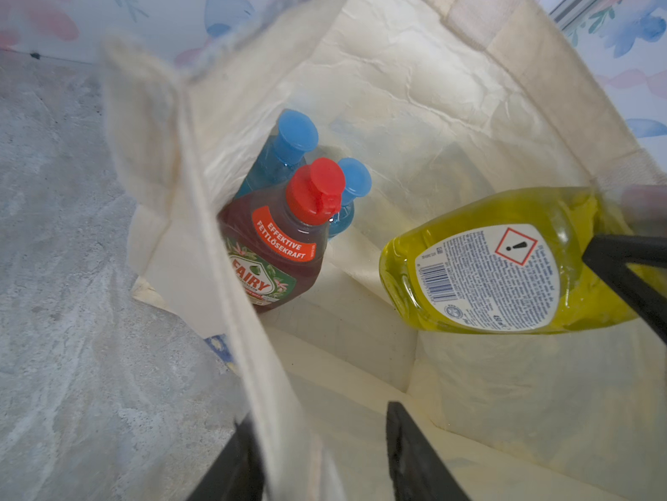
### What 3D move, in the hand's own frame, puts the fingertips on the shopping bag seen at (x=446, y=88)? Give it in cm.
8.1 right, 9.4 up, 15.9 forward

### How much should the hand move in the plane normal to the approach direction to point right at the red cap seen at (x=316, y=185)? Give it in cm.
0.6 left, 5.2 up

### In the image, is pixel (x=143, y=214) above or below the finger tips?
above

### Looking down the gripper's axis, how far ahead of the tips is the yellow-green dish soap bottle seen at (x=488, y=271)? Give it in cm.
9.1

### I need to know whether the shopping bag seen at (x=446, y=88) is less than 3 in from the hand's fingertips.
no

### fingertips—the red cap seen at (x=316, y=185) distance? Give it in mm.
95

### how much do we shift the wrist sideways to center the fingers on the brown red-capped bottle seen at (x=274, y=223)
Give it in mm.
33 left

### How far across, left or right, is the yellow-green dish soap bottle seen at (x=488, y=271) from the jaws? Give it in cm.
10.0 right

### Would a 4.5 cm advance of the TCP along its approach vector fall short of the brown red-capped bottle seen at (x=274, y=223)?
yes

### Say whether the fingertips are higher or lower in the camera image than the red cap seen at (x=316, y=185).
lower

